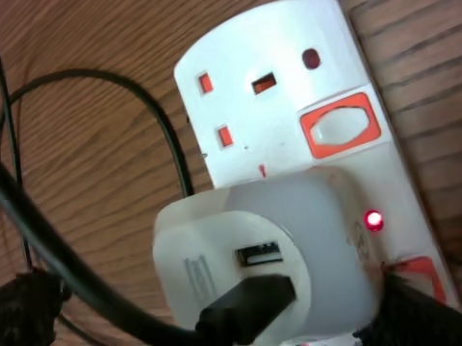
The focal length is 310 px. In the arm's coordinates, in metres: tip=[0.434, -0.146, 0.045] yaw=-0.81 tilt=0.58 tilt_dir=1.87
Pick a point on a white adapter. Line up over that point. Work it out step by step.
White adapter: pixel (265, 239)
Going straight down, the gripper lands at: (213, 286)
Error right in the image ~ 0.017 m
Error up in the image ~ 0.020 m
Image right, in the arm's axes = (cos(yaw), sin(yaw)) = (cos(-0.81), sin(-0.81)) = (0.689, -0.724)
Image up, in the arm's axes = (-sin(yaw), cos(yaw)) = (0.724, 0.689)
Move = error right * image right + error up * image up = 0.017 * (0.689, -0.724) + 0.020 * (0.724, 0.689) = (0.026, 0.001) m
Target = tip + move = (0.434, -0.146) + (0.026, 0.001) = (0.460, -0.145) m
Distance to move = sqrt(0.026**2 + 0.001**2) = 0.026 m
Lined up to begin with (within 0.02 m)? 0.026 >= 0.02, so no
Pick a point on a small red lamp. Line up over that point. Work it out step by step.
Small red lamp: pixel (374, 220)
Going straight down, the gripper lands at: (213, 286)
Error right in the image ~ 0.040 m
Error up in the image ~ 0.019 m
Image right, in the arm's axes = (cos(yaw), sin(yaw)) = (cos(-0.81), sin(-0.81)) = (0.689, -0.724)
Image up, in the arm's axes = (-sin(yaw), cos(yaw)) = (0.724, 0.689)
Move = error right * image right + error up * image up = 0.040 * (0.689, -0.724) + 0.019 * (0.724, 0.689) = (0.041, -0.016) m
Target = tip + move = (0.434, -0.146) + (0.041, -0.016) = (0.475, -0.162) m
Distance to move = sqrt(0.041**2 + (-0.016)**2) = 0.044 m
Lined up to begin with (within 0.02 m)? 0.044 >= 0.02, so no
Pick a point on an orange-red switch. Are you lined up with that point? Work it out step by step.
Orange-red switch: pixel (339, 122)
Going straight down, the gripper lands at: (213, 286)
Error right in the image ~ 0.027 m
Error up in the image ~ 0.049 m
Image right, in the arm's axes = (cos(yaw), sin(yaw)) = (cos(-0.81), sin(-0.81)) = (0.689, -0.724)
Image up, in the arm's axes = (-sin(yaw), cos(yaw)) = (0.724, 0.689)
Move = error right * image right + error up * image up = 0.027 * (0.689, -0.724) + 0.049 * (0.724, 0.689) = (0.054, 0.014) m
Target = tip + move = (0.434, -0.146) + (0.054, 0.014) = (0.488, -0.132) m
Distance to move = sqrt(0.054**2 + 0.014**2) = 0.056 m
Lined up (within 0.02 m)? 0.056 >= 0.02, so no
